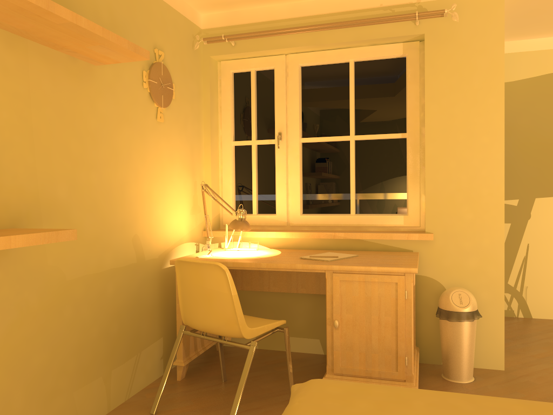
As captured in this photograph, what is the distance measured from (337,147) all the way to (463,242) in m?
1.04

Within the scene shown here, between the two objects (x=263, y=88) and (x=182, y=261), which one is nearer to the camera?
(x=182, y=261)

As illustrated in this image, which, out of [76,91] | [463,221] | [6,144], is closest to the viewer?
[6,144]

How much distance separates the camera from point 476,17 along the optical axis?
293 centimetres

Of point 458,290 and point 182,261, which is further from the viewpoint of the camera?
point 458,290

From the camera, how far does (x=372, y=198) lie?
3299mm

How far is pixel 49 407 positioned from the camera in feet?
6.71

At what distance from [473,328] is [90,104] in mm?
2393

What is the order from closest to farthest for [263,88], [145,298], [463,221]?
[145,298] < [463,221] < [263,88]

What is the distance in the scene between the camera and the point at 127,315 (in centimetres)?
258

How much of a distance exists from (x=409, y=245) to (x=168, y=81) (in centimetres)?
184

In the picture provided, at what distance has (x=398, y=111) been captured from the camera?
10.6 ft

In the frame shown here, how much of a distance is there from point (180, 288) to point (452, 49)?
7.13 ft

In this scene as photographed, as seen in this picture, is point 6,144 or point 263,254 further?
point 263,254

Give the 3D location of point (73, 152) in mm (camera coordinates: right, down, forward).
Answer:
(-929, -253, 2189)

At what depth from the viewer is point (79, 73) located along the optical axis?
2229 millimetres

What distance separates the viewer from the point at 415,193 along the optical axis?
125 inches

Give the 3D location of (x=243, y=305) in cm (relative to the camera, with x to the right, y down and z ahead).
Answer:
(-23, 70, 343)

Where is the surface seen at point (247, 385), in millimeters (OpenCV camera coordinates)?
(-166, 1023, 2754)

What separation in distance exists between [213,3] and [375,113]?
134cm

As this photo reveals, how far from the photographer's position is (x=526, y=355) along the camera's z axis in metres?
3.21

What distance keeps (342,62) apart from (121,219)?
6.07 feet

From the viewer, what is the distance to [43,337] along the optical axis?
201 centimetres
